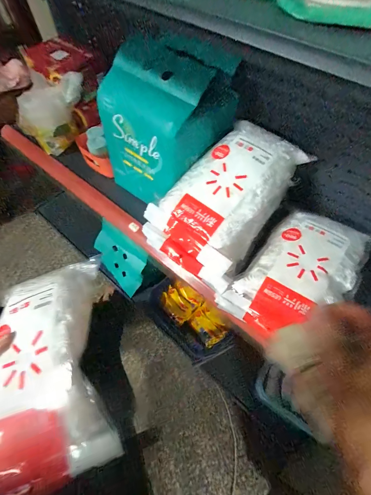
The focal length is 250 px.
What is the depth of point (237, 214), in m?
0.433
